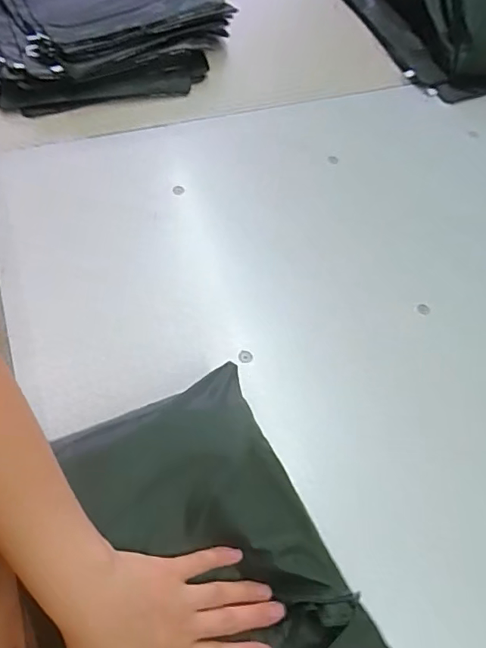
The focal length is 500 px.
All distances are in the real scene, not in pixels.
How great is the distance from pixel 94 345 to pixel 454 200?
492 mm

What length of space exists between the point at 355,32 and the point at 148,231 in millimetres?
548

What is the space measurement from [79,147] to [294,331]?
0.370m

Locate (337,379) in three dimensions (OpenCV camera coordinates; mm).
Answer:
(97, 61, 559)

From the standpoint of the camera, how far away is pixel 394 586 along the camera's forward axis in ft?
1.535

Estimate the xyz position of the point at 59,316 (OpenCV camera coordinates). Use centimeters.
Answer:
(-20.4, -0.9, 52.2)

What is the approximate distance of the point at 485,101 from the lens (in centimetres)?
80.8

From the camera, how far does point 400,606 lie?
45.9 cm

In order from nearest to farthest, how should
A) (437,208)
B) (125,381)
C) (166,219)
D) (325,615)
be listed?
(325,615) → (125,381) → (166,219) → (437,208)

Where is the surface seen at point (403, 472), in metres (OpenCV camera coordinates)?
(0.157, 0.151, 0.525)

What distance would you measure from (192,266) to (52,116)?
0.299 meters

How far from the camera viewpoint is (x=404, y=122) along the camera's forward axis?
0.757 meters

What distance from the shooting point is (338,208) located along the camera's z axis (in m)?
0.653

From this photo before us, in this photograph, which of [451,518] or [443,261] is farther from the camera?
[443,261]

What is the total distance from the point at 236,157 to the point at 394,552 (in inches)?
19.31

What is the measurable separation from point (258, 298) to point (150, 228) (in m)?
0.160

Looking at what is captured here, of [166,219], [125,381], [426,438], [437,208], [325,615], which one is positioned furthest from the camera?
[437,208]

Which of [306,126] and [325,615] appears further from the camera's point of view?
[306,126]

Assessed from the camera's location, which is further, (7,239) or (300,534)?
(7,239)

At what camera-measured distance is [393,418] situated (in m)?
0.552

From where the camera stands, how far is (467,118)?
78.2 centimetres

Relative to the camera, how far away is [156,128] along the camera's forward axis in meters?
0.667

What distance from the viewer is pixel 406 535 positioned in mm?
494
